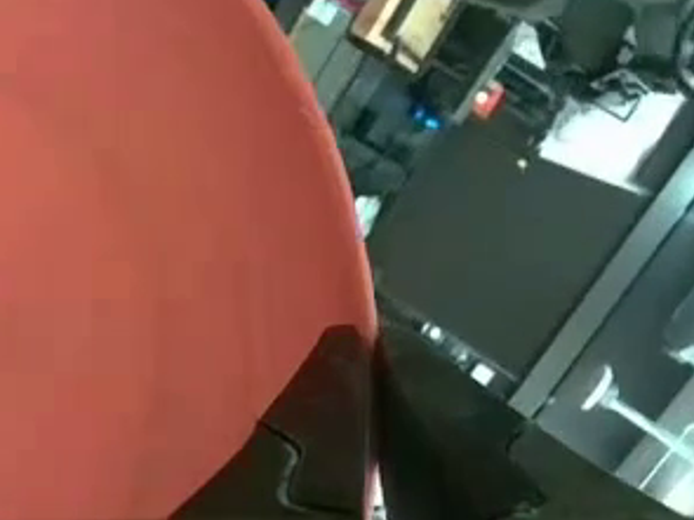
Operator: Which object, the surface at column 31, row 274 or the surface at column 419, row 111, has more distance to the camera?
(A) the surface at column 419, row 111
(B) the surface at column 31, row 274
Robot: A
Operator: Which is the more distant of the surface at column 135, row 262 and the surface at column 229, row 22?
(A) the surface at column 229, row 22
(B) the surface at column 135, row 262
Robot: B
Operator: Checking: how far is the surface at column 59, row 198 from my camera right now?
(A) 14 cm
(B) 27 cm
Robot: A
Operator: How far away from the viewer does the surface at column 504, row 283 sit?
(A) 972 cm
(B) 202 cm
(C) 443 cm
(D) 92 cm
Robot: C
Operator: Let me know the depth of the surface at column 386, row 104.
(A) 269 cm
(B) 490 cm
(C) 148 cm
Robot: B
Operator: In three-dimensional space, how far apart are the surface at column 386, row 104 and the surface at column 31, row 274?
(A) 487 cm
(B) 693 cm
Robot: A
